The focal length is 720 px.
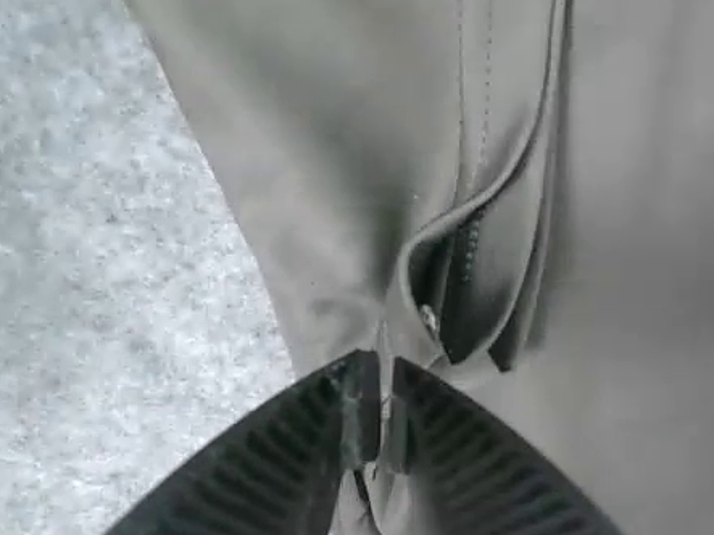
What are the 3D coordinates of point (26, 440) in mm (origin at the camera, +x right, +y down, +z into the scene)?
(-93, 49, 219)

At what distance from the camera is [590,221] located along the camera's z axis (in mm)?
159

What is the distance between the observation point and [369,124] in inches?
6.19

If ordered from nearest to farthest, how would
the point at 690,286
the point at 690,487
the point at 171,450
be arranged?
the point at 690,286 → the point at 690,487 → the point at 171,450

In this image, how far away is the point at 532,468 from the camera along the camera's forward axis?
0.099m

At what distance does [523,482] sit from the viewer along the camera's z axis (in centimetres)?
9.7

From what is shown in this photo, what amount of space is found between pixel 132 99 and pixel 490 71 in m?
0.080

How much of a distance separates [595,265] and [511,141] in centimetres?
3.6

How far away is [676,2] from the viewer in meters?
0.137

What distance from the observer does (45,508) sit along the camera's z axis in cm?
23.1

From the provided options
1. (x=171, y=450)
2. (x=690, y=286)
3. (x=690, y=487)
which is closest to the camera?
(x=690, y=286)

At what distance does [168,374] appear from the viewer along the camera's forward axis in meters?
0.202

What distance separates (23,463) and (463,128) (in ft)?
0.534

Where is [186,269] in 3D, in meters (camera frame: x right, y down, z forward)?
(-0.042, 0.001, 0.186)

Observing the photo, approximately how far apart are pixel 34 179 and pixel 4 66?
0.026 metres

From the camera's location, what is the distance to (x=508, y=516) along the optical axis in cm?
9.1

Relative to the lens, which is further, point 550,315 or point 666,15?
point 550,315

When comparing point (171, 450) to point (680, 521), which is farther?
point (171, 450)

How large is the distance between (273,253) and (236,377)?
0.143ft

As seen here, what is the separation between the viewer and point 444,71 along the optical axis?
0.150 metres

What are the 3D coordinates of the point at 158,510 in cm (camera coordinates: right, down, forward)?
(-2.4, 3.0, 9.2)

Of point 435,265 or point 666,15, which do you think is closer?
point 666,15
